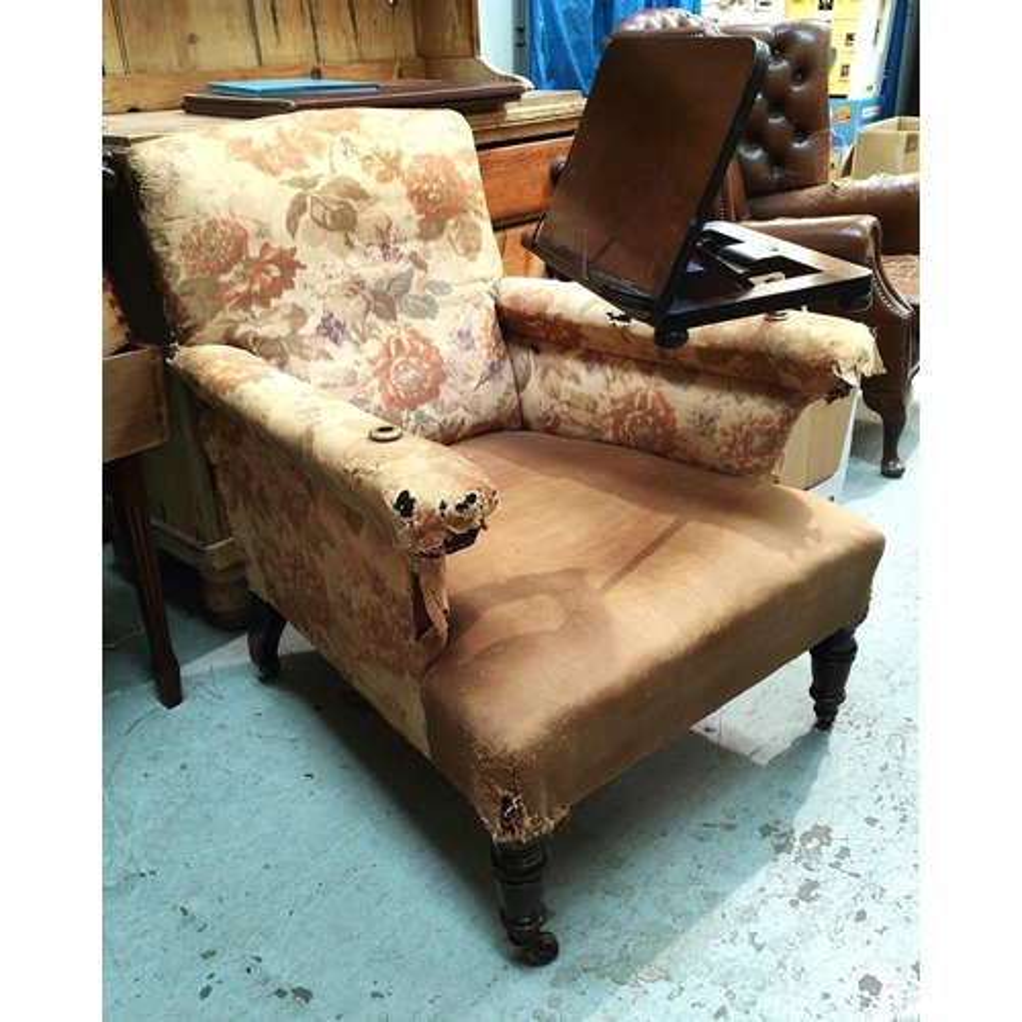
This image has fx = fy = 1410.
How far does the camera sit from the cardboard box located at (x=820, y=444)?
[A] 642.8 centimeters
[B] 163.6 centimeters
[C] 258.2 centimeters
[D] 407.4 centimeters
C
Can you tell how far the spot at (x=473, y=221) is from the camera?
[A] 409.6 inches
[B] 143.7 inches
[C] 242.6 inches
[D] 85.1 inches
D
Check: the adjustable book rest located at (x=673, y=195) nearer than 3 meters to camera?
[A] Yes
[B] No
A
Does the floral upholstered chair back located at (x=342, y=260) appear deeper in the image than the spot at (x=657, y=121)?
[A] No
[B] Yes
B
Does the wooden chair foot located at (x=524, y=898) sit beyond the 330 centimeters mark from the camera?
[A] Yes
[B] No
B
